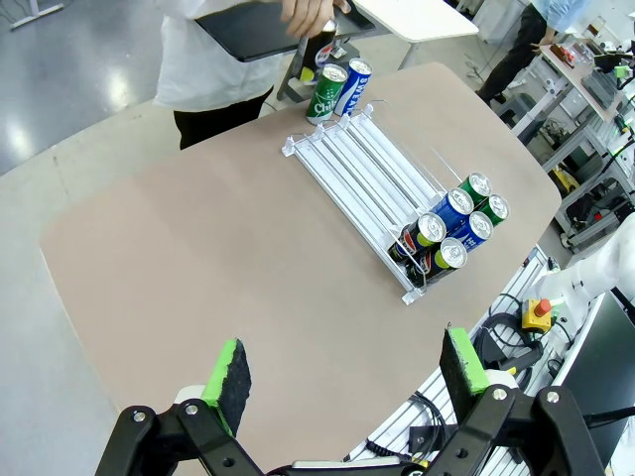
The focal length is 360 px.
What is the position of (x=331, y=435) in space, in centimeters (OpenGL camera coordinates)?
(2.3, -29.8, -49.8)

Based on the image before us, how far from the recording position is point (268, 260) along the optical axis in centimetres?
58.9

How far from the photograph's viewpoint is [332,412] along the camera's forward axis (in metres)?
0.514

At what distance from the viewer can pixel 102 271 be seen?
1.653 feet

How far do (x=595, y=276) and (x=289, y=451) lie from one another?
81.8cm

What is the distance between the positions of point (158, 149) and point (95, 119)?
17.24 inches

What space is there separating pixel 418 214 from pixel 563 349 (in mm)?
653

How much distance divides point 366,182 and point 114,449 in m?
0.672

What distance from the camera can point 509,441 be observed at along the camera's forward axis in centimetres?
8.8

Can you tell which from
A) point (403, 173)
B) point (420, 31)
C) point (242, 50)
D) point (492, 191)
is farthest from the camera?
point (420, 31)

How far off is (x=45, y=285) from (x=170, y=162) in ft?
3.660

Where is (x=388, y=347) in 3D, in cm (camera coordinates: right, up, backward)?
(12.1, -17.8, -58.2)

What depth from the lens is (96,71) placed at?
5.592 ft

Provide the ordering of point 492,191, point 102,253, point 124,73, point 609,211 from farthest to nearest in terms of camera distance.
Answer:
point 609,211 → point 124,73 → point 492,191 → point 102,253

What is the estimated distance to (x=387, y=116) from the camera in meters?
0.817

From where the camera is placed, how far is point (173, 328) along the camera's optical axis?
0.502 m

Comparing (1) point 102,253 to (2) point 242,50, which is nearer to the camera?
(1) point 102,253

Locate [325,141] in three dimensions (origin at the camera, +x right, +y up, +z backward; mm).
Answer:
(19, 207, -723)

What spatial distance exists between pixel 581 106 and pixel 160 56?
3.855 meters

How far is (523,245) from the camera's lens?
0.776 meters

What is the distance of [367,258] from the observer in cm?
64.2

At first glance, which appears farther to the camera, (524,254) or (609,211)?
(609,211)
